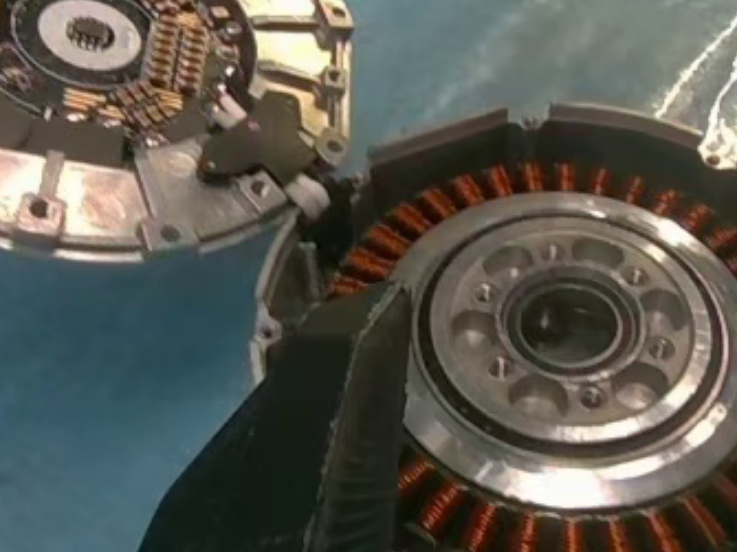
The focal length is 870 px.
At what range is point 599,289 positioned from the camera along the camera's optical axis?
5.33 inches

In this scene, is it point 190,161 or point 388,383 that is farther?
point 190,161

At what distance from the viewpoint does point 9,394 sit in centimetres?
16.3

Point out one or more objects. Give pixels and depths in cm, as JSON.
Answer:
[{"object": "lid", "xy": [47, 71], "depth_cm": 14.3}]

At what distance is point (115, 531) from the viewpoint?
14.6 centimetres

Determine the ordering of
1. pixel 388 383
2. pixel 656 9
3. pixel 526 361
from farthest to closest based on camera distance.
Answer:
1. pixel 656 9
2. pixel 526 361
3. pixel 388 383

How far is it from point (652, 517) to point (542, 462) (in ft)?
0.053

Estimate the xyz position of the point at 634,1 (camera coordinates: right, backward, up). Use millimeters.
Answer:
(78, -244, 81)

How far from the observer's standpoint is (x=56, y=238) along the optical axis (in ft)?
0.402

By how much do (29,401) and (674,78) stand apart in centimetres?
16.7

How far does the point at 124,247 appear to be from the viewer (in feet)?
0.418

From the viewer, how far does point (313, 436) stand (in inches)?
2.89

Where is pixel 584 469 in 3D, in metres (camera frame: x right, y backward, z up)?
(0.029, -0.115, -0.026)

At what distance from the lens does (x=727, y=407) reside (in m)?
0.119

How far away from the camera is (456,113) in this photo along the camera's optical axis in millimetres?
213

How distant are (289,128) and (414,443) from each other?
2.30 inches

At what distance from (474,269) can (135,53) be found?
0.227 ft

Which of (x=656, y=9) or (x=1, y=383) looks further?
(x=656, y=9)
